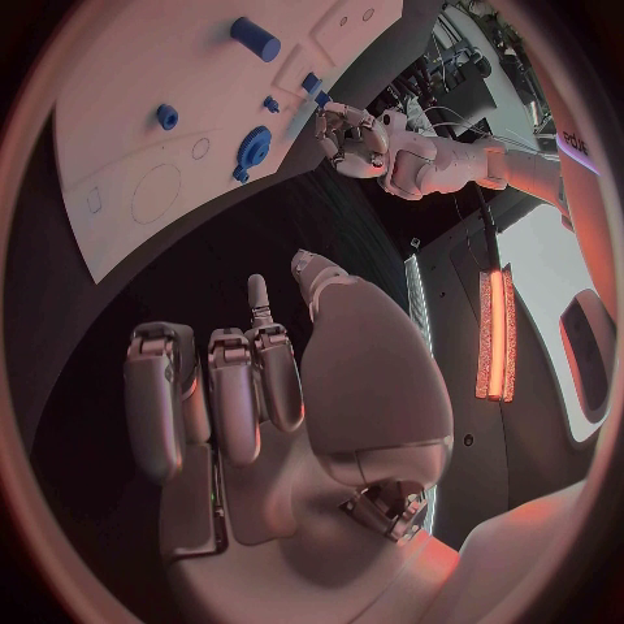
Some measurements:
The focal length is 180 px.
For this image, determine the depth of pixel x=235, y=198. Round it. 13 in
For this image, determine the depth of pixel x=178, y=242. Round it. 10 in
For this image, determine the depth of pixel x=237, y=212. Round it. 14 in
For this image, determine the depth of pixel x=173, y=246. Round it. 9 in
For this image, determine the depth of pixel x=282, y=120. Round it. 9 in
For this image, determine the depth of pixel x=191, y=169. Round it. 6 in
